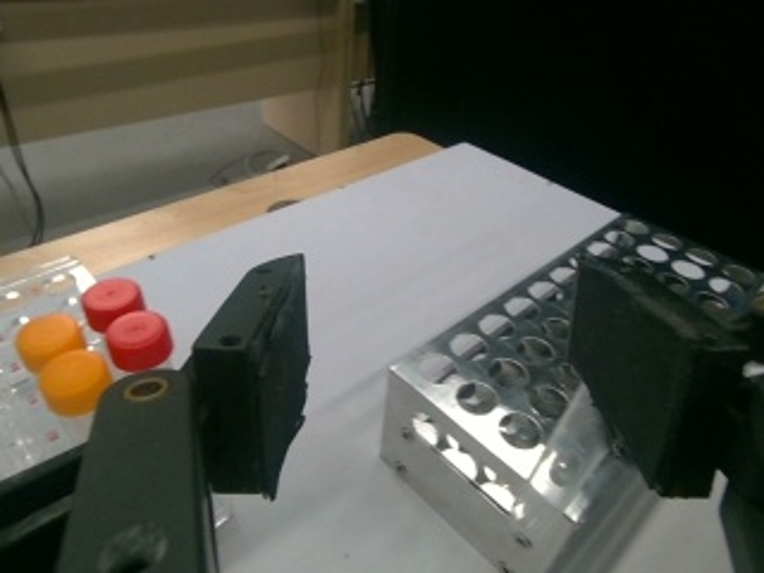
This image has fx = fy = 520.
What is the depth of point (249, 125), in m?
2.36
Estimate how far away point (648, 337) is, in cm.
8.5
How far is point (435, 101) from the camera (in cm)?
139.6
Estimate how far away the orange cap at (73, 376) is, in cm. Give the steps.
True size ≈ 2.0 cm
Endpoints: (66, 355), (85, 411)
Size in pixels = √((85 - 66)² + (411 - 355)²) = 59 px
Depth = focal length · true size / size in pixels = 520 · 2.0 / 59 = 17.6 cm
